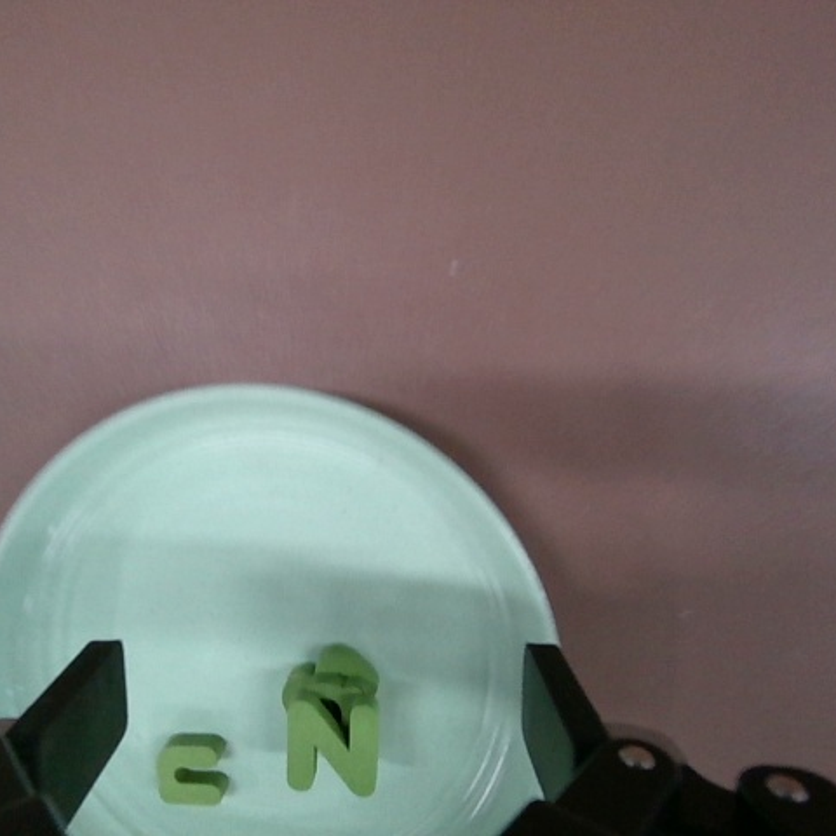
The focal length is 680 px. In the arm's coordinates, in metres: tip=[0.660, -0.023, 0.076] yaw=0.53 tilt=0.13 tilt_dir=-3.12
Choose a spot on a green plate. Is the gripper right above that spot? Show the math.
Green plate: pixel (154, 525)
Spot straight below the gripper: (360, 596)
Gap right in the image ≈ -0.073 m
Gap up in the image ≈ 0.025 m
Image right, in the arm's axes = (cos(yaw), sin(yaw)) = (cos(0.53), sin(0.53)) = (0.863, 0.506)
Image up, in the arm's axes = (-sin(yaw), cos(yaw)) = (-0.506, 0.863)
Move = gap right × image right + gap up × image up = -0.073 × (0.863, 0.506) + 0.025 × (-0.506, 0.863) = (-0.076, -0.015) m
Goal = tip + move = (0.660, -0.023) + (-0.076, -0.015) = (0.584, -0.038) m
Distance to move = √((-0.076)² + (-0.015)²) = 0.077 m
Lined up (within 0.02 m)? 0.077 ≥ 0.02, so no
